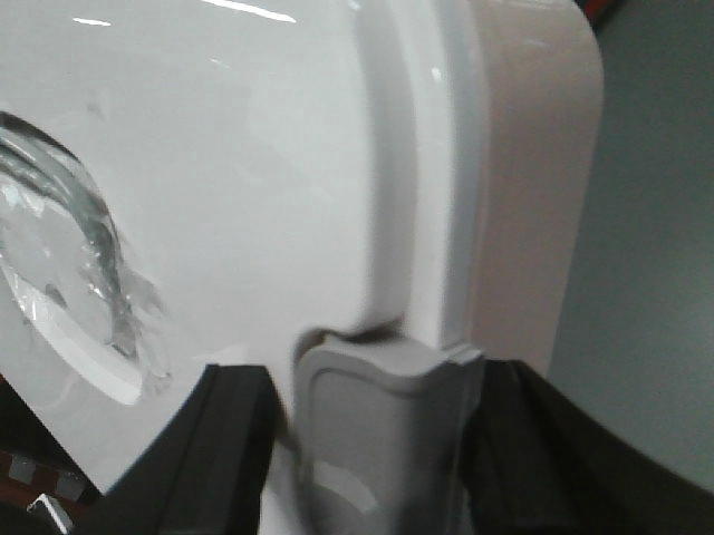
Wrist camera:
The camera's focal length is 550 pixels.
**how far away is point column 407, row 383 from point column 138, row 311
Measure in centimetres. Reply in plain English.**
As the crow flies, point column 138, row 311 to point column 407, row 383 is 10.0 cm.

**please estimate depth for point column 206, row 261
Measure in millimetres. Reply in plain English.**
From the viewpoint of this photo, point column 206, row 261 is 125 mm away.

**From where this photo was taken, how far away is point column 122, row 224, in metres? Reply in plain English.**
Point column 122, row 224 appears at a camera distance of 0.145 m.

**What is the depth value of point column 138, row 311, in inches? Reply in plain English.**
Point column 138, row 311 lies at roughly 6.3 in from the camera.

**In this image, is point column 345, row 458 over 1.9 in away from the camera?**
yes

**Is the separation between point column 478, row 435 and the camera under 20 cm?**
yes

